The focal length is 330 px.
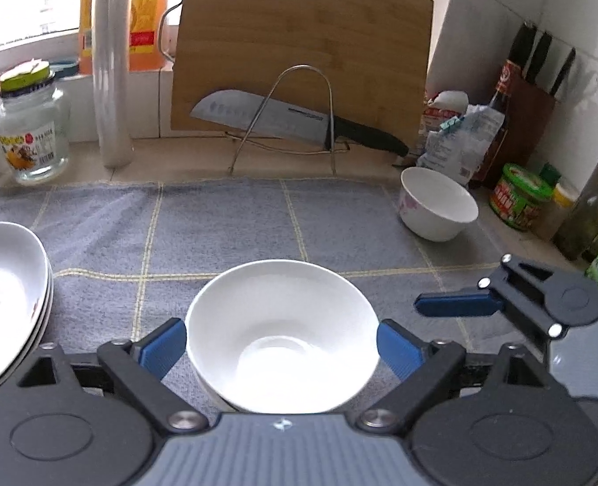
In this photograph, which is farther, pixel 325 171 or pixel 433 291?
pixel 325 171

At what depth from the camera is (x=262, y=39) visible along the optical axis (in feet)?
1.153

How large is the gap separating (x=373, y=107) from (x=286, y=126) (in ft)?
0.432

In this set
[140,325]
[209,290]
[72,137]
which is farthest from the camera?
[72,137]

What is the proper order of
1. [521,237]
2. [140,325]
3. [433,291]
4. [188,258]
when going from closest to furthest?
[140,325] < [188,258] < [433,291] < [521,237]

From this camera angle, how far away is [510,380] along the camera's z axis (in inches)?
3.21

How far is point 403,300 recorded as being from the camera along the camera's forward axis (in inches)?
12.49

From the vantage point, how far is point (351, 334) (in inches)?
7.83

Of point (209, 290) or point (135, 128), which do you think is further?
point (135, 128)

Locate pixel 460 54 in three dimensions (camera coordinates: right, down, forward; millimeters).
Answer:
(298, -340, 475)

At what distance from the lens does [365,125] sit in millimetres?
440

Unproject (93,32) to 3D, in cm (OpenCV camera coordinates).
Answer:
(-23.1, -24.3, 26.5)

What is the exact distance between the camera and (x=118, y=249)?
0.945 feet

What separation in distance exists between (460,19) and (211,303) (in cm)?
59.5

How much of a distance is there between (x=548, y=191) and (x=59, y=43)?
0.888 meters

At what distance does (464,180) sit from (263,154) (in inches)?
13.14

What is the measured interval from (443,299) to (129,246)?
280mm

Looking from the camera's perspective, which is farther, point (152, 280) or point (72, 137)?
point (72, 137)

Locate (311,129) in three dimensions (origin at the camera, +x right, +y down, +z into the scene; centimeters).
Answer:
(1.7, -14.7, 41.3)

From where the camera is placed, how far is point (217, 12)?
32.0 cm

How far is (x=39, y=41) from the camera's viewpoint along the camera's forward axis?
1.175 ft

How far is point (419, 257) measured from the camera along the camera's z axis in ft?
1.218
